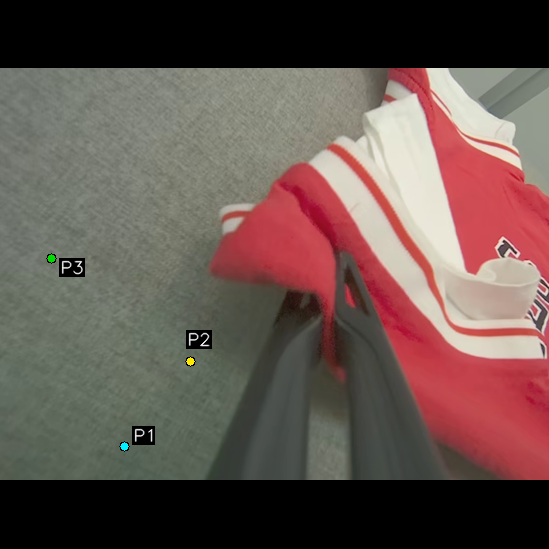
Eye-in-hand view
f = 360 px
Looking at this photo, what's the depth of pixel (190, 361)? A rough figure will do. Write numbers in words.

eleven centimetres

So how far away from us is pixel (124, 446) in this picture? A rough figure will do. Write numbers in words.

ten centimetres

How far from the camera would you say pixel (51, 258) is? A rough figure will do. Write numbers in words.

ten centimetres

